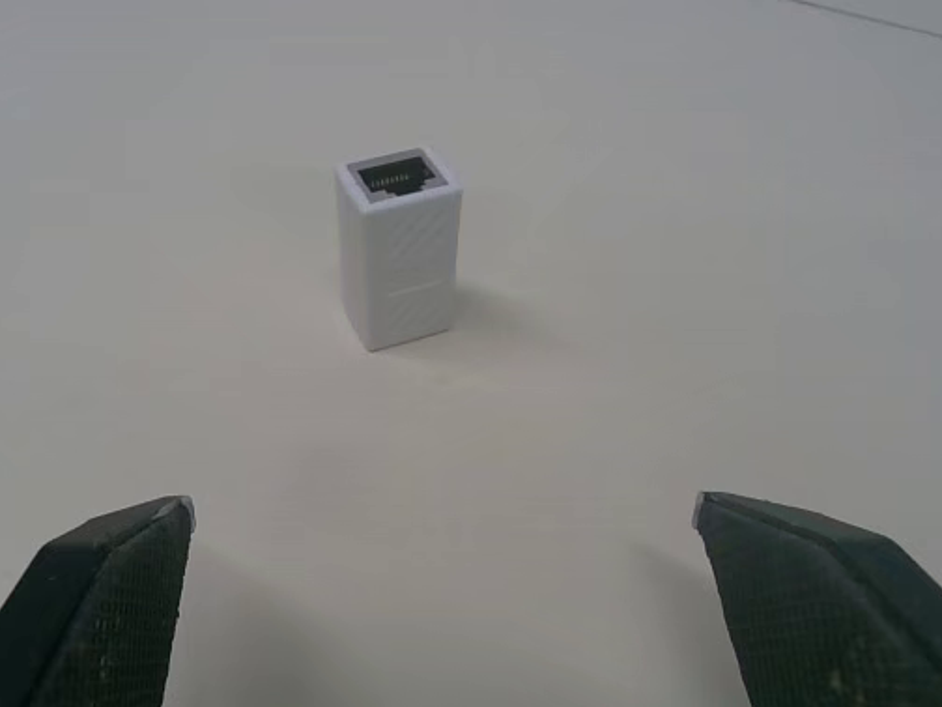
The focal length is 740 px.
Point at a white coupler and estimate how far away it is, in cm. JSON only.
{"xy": [399, 249], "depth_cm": 13.8}
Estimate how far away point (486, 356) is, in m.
0.158
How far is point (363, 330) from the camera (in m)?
0.155
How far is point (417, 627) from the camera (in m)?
0.115
